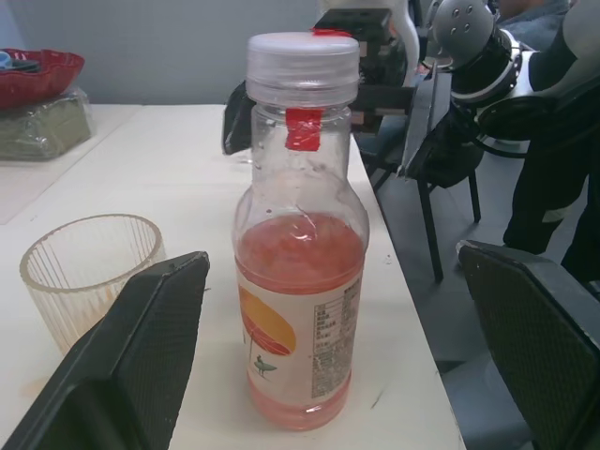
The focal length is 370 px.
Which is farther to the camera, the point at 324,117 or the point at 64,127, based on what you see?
the point at 64,127

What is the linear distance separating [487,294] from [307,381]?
0.122 m

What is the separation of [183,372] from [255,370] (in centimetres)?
12.2

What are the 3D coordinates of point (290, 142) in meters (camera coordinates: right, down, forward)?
(-0.003, -0.030, 0.136)

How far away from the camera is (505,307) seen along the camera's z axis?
3.07 inches

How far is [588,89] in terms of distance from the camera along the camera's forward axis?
278 mm

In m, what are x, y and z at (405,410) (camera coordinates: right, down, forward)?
(0.062, 0.109, 0.214)

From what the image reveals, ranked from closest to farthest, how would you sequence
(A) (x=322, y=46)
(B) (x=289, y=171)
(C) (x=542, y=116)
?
1. (A) (x=322, y=46)
2. (B) (x=289, y=171)
3. (C) (x=542, y=116)

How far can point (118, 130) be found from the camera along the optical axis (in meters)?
0.594

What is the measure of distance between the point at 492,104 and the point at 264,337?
0.283 meters

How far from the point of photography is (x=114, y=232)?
223mm

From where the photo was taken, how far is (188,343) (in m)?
0.084

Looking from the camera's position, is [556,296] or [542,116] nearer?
[556,296]

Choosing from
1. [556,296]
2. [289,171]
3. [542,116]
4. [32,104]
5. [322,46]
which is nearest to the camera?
[556,296]

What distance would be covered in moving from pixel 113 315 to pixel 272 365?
0.128 metres

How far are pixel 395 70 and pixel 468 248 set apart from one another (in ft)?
0.437

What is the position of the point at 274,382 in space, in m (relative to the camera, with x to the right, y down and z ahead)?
(-0.013, 0.081, 0.189)

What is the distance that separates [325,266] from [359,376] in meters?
0.114

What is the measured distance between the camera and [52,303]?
0.170 m

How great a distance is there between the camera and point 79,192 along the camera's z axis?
0.426 meters

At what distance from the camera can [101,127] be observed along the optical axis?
1.987 feet

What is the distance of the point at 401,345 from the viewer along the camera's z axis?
252 millimetres

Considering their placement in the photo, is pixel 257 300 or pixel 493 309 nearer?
pixel 493 309
